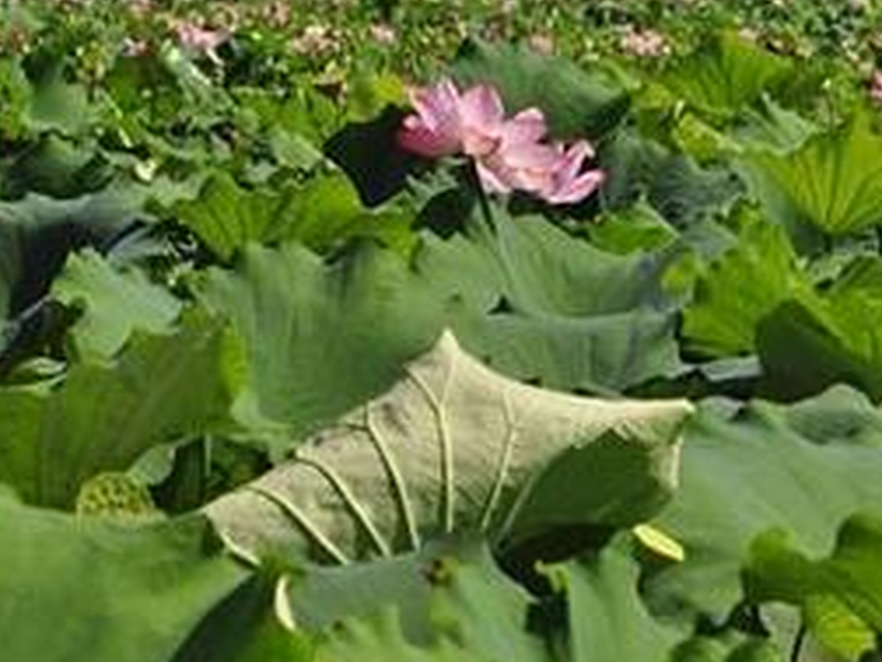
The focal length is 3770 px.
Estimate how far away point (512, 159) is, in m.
3.919
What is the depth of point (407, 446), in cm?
369.8
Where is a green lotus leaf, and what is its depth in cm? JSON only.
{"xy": [456, 467], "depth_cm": 369.9}
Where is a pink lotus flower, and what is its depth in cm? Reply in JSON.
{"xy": [498, 145], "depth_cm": 391.9}
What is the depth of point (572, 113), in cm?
411.7
